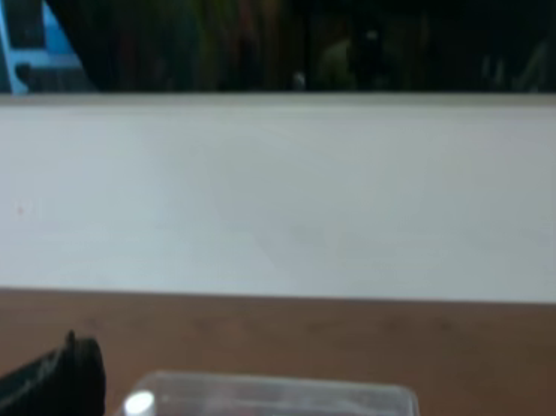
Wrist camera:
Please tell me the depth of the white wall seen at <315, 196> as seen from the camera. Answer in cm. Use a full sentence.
Looking through the camera, the white wall seen at <315, 196> is about 86.4 cm away.
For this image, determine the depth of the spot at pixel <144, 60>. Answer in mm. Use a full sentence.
In camera coordinates, the spot at pixel <144, 60> has a depth of 866 mm.
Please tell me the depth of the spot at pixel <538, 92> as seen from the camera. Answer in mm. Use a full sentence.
The spot at pixel <538, 92> has a depth from the camera of 753 mm.
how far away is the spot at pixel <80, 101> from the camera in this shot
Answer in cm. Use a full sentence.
The distance between the lens and the spot at pixel <80, 101> is 90.0 cm.
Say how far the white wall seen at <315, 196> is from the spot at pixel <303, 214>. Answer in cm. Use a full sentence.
Between the white wall seen at <315, 196> and the spot at pixel <303, 214>, the distance is 4.1 cm.
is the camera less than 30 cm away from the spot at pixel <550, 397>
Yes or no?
no
